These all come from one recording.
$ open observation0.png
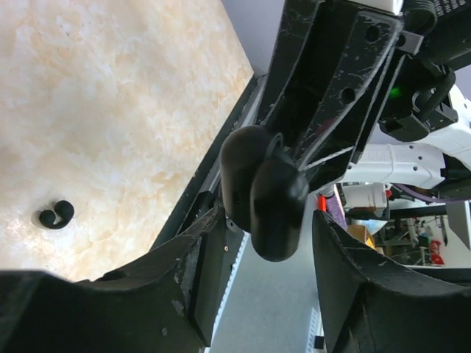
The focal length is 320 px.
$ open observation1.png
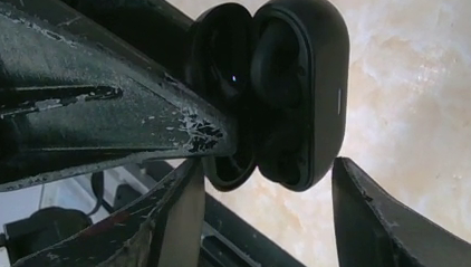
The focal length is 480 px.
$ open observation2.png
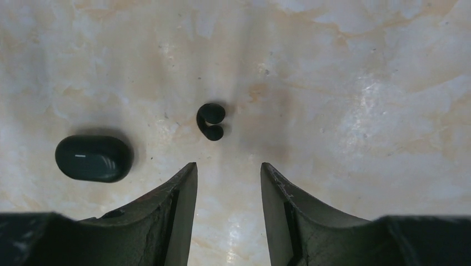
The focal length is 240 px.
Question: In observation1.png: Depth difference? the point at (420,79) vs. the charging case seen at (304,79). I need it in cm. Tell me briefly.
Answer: 16.5 cm more distance.

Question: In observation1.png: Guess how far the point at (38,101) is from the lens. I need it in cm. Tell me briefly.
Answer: Around 13.8 cm.

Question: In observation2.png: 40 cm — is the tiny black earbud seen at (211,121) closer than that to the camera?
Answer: yep

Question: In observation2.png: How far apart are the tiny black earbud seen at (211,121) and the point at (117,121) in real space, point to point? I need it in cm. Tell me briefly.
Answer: About 8.7 cm, straight-line.

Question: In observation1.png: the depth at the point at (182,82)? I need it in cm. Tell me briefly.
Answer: It's roughly 13.6 cm from the lens.

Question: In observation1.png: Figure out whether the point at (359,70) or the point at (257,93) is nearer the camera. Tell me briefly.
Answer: Pretty sure it's the point at (257,93).

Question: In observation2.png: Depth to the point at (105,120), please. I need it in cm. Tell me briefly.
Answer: About 20.1 cm.

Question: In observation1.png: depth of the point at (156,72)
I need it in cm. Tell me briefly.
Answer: 13.2 cm from the camera.

